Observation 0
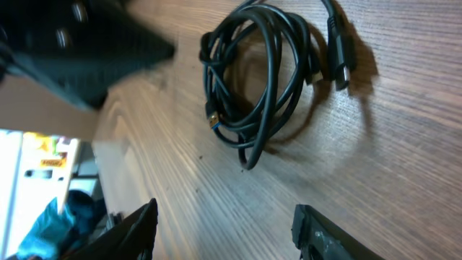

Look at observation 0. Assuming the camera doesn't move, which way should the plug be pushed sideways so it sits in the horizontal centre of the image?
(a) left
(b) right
a
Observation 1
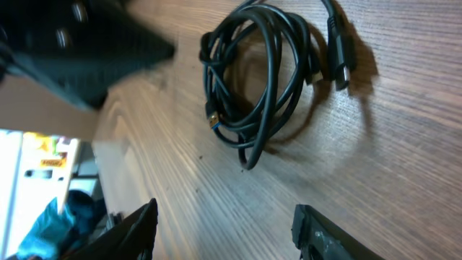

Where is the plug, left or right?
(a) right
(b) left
a
